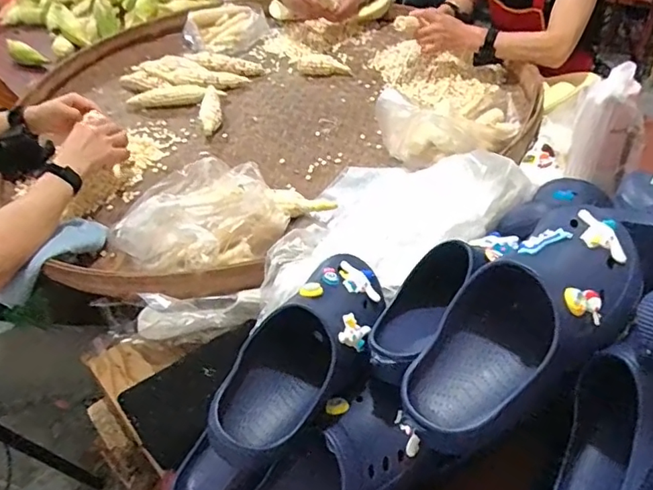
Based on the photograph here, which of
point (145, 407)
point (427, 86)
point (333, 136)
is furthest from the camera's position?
point (427, 86)

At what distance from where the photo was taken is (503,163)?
0.69 m

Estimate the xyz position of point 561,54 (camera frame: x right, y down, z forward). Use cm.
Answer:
(52.9, -42.9, 117.9)

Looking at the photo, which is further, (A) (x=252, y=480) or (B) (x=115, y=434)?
(B) (x=115, y=434)

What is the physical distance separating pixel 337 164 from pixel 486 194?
0.45 meters

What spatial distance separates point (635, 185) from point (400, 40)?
0.94m

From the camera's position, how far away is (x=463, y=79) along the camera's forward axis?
1.28 m

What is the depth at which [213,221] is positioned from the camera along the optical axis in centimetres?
80.8

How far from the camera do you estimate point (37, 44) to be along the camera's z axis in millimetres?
2300

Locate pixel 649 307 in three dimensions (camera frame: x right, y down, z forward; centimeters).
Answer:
(26.7, 5.2, 43.2)

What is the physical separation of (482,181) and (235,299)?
37.4 cm

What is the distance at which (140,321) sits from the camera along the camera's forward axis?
75.9cm

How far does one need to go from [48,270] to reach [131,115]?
640 millimetres

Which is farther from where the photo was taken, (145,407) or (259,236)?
(259,236)

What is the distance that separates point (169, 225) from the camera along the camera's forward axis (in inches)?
32.13

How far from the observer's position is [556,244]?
50.1cm

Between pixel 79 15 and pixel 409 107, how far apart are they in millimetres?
1502

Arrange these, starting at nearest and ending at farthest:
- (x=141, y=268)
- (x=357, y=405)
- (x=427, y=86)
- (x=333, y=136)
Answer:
1. (x=357, y=405)
2. (x=141, y=268)
3. (x=333, y=136)
4. (x=427, y=86)

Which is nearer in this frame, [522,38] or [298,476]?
[298,476]

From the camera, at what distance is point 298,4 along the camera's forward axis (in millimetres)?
1457

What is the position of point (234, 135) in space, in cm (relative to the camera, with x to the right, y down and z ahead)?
(-20.6, -24.6, 117.7)

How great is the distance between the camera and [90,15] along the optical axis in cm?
188.5

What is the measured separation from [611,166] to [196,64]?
104.2 cm
